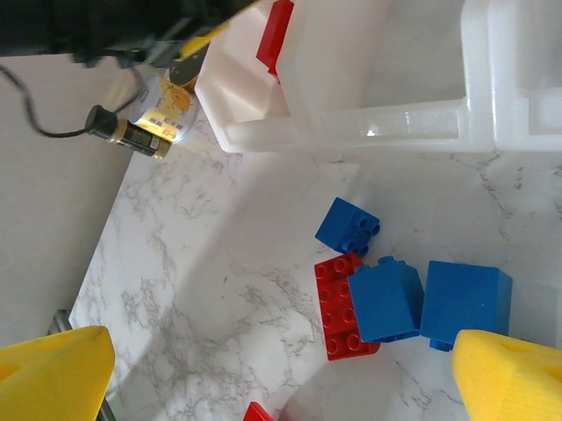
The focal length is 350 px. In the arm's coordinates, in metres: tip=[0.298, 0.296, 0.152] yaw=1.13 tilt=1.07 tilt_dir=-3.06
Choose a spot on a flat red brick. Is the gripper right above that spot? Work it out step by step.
Flat red brick: at (342, 307)
Where the gripper would land: (437, 358)
Offset right in the image ~ -0.055 m
Offset up in the image ~ 0.032 m
Image right, in the arm's axes = (cos(yaw), sin(yaw)) = (cos(1.13), sin(1.13)) = (0.427, 0.904)
Image up, in the arm's axes = (-sin(yaw), cos(yaw)) = (-0.904, 0.427)
Move = offset right * image right + offset up * image up = -0.055 * (0.427, 0.904) + 0.032 * (-0.904, 0.427) = (-0.052, -0.036) m
Goal = tip + move = (0.298, 0.296) + (-0.052, -0.036) = (0.246, 0.260) m
Length of the move = sqrt((-0.052)**2 + (-0.036)**2) = 0.063 m
Lined up (within 0.02 m)? 0.063 >= 0.02, so no
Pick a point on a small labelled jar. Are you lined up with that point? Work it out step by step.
Small labelled jar: at (159, 115)
Where the gripper would land: (437, 358)
Offset right in the image ~ -0.288 m
Offset up in the image ~ 0.296 m
Image right, in the arm's axes = (cos(yaw), sin(yaw)) = (cos(1.13), sin(1.13)) = (0.427, 0.904)
Image up, in the arm's axes = (-sin(yaw), cos(yaw)) = (-0.904, 0.427)
Move = offset right * image right + offset up * image up = -0.288 * (0.427, 0.904) + 0.296 * (-0.904, 0.427) = (-0.391, -0.134) m
Goal = tip + move = (0.298, 0.296) + (-0.391, -0.134) = (-0.093, 0.162) m
Length of the move = sqrt((-0.391)**2 + (-0.134)**2) = 0.413 m
Lined up (within 0.02 m)? 0.413 >= 0.02, so no
